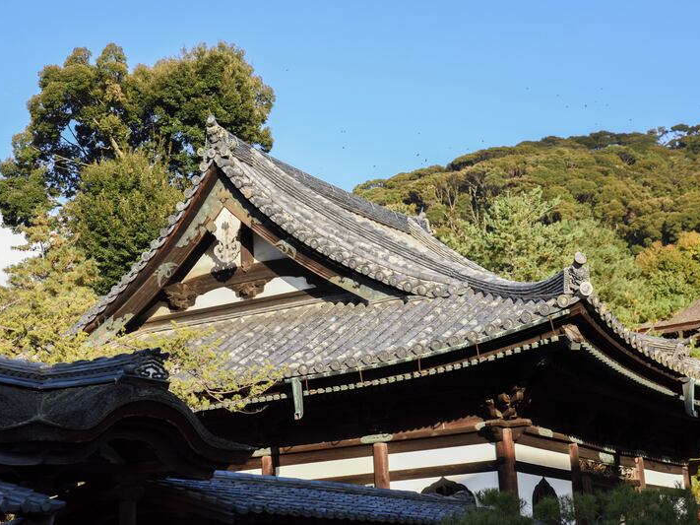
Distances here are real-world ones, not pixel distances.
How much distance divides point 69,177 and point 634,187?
38.8 m

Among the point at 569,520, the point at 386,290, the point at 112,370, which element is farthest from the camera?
the point at 386,290

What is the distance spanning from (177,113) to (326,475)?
2984 cm

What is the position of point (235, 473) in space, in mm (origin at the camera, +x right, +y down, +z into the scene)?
(-1121, 2068, 9281)

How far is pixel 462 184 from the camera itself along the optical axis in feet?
216

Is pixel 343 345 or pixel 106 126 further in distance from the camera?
pixel 106 126

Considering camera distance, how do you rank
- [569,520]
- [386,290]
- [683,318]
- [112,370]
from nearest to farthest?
[112,370] → [569,520] → [386,290] → [683,318]

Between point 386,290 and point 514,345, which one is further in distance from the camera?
point 386,290

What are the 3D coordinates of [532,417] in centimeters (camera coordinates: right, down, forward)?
(231, 196, 1200)

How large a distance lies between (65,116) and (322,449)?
3426 cm

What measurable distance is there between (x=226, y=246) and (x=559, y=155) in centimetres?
6109

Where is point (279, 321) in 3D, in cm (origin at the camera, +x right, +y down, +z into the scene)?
(-107, 89, 1430)

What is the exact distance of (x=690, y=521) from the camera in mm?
7741

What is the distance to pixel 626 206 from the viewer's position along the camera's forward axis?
6315 cm

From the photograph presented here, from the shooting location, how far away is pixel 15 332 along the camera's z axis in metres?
11.9

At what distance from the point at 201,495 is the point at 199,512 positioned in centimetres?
13

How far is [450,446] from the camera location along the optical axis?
11924 millimetres

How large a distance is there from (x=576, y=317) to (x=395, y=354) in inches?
83.8

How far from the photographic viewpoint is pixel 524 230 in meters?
31.0

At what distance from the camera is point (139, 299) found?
1525cm

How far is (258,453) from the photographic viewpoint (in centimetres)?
1294

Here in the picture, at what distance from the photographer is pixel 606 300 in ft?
120

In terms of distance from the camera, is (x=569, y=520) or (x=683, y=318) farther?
(x=683, y=318)
